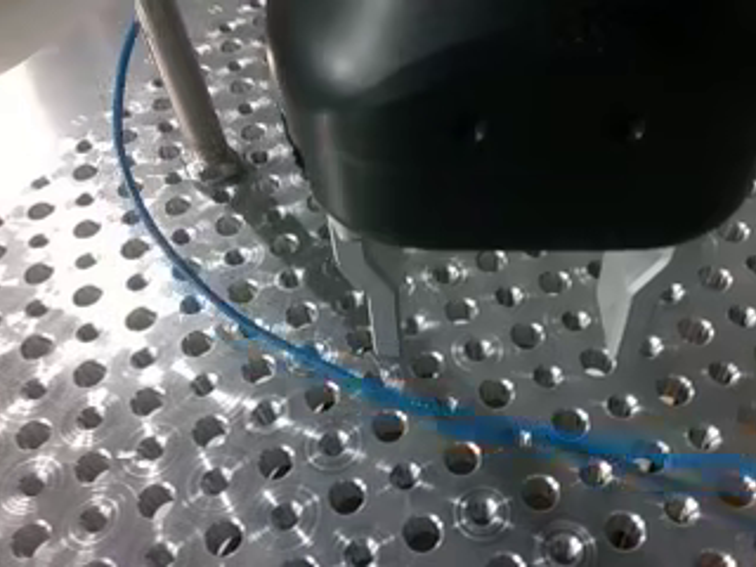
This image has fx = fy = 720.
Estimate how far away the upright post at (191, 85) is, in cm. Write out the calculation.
True span ≈ 1.2 cm
Endpoints: (168, 95), (205, 80)
Span in pixels = √((205 − 168)² + (95 − 80)²) = 40 px
Distance from the camera = focal length × true span ÷ span in pixels = 720 × 1.2 ÷ 40 = 21.6 cm
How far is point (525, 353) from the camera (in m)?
0.190
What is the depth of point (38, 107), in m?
0.266
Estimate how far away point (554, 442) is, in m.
0.175
